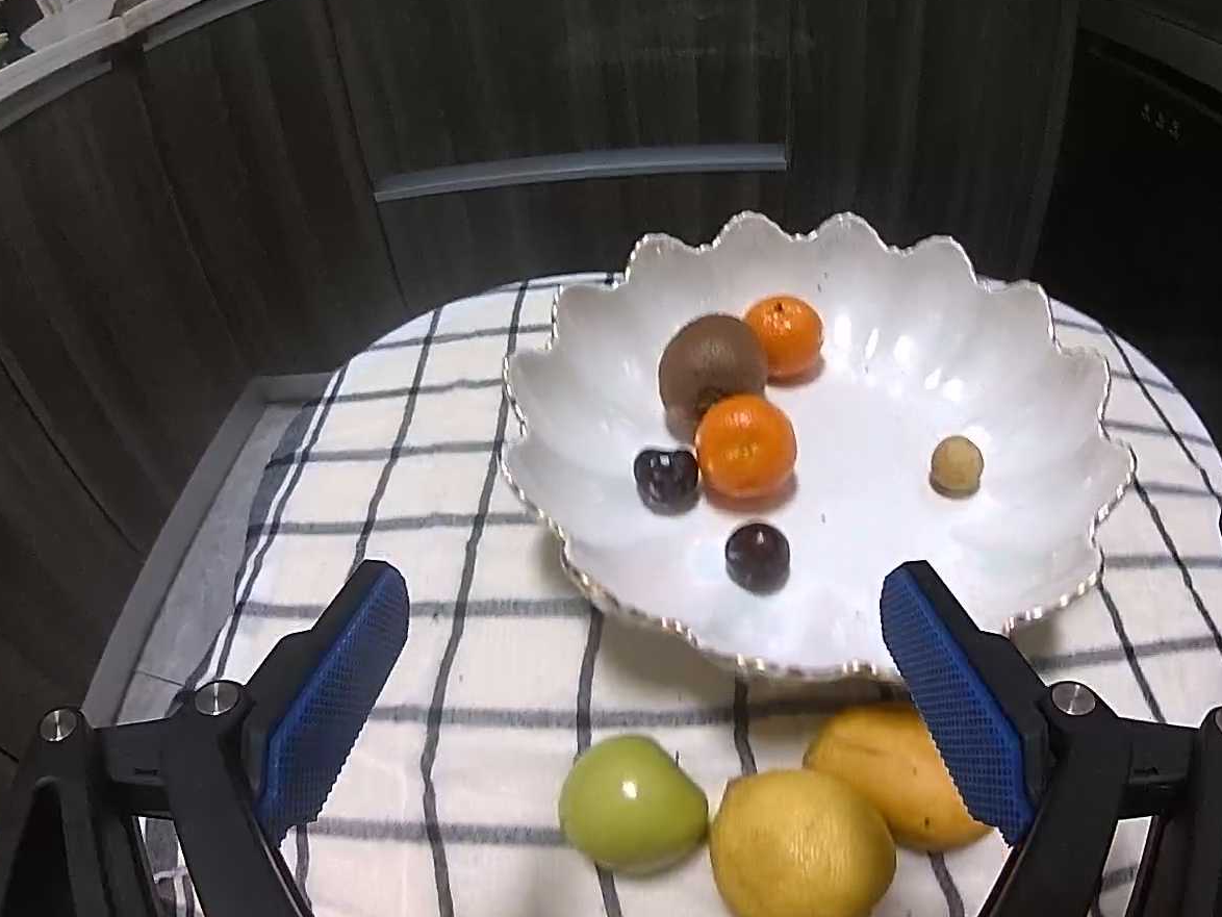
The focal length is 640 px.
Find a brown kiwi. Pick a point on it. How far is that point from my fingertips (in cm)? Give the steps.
Where the fingertips would meet: at (643, 559), depth ~ 13.1 cm
Brown kiwi: at (710, 362), depth ~ 30.3 cm
Forward = object depth - fingertip depth = 30.3 - 13.1 = 17.2 cm
Right of the fingertips ~ 3.1 cm
Down from the fingertips ~ -4.9 cm
Straight-line distance = sqrt(forward**2 + right**2 + down**2) = sqrt(17.2**2 + 3.1**2 + (-4.9)**2) = 18.2 cm
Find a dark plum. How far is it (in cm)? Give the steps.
Pixel: (665, 479)
Edges: (635, 481), (698, 481)
Size in the image = 698 - 635 = 63 px
Physical size ~ 2.9 cm
Distance = focal length * physical size / size in the image = 640 * 2.9 / 63 = 29.5 cm
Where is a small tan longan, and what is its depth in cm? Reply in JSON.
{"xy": [957, 466], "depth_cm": 27.7}
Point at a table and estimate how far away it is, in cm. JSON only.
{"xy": [465, 685], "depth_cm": 23.8}
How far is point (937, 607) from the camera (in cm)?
9.1
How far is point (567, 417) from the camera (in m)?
0.304
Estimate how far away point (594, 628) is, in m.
0.259
